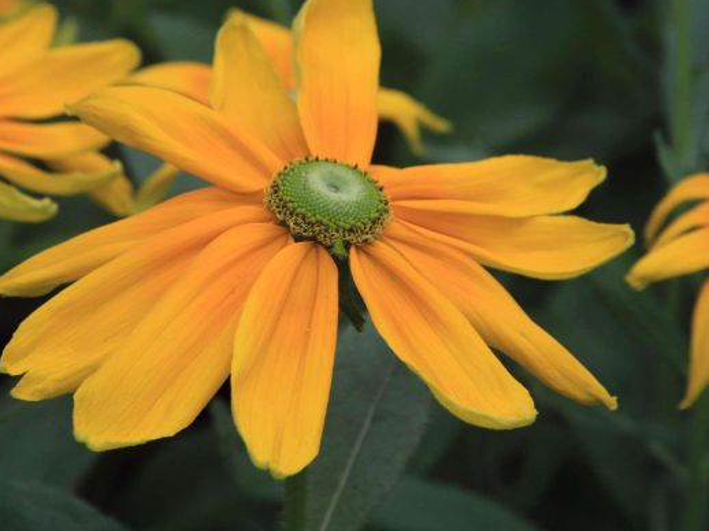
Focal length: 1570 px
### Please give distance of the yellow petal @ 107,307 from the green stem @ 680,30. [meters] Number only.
0.180

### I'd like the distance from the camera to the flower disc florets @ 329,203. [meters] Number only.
0.253

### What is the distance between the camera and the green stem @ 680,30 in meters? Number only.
0.364

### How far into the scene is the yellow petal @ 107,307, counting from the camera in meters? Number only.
0.243

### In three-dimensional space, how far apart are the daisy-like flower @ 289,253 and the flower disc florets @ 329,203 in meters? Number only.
0.012

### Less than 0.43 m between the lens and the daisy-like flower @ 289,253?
yes

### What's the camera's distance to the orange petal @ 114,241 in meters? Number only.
0.250

